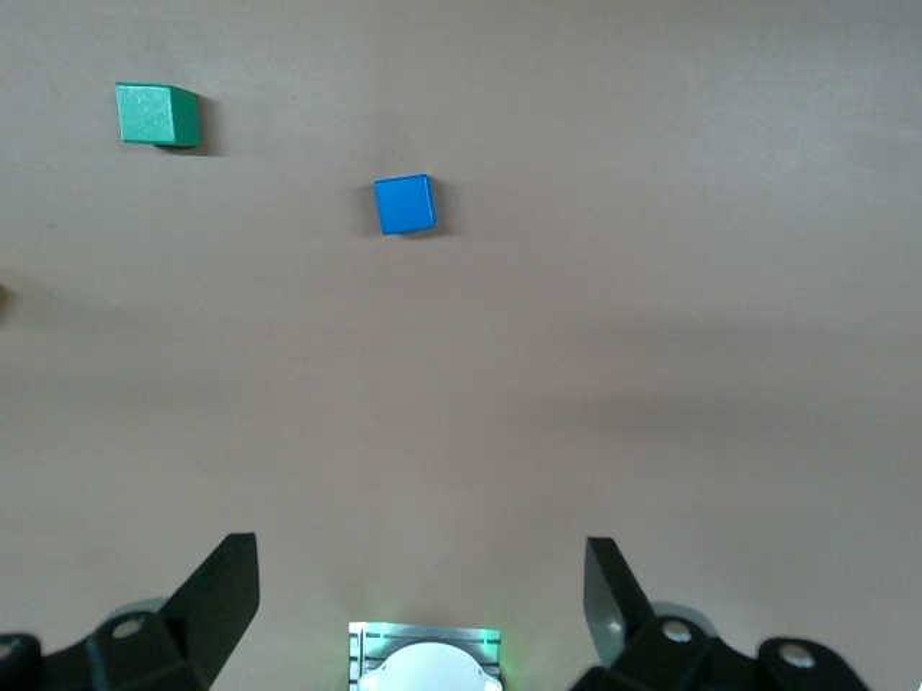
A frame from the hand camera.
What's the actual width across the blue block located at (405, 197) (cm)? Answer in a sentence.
A grasp on the blue block located at (405, 197) requires a jaw opening of about 5.1 centimeters.

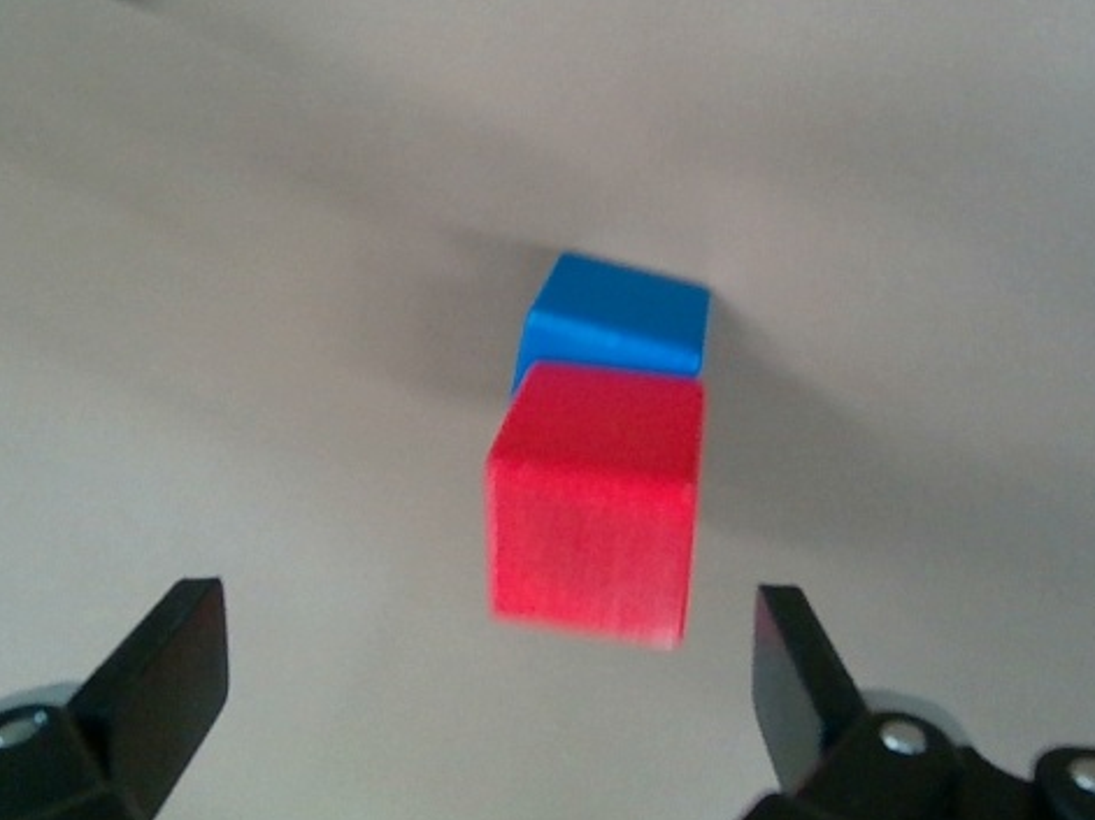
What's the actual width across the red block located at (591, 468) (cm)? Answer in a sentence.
A grasp on the red block located at (591, 468) requires a jaw opening of about 4.6 centimeters.

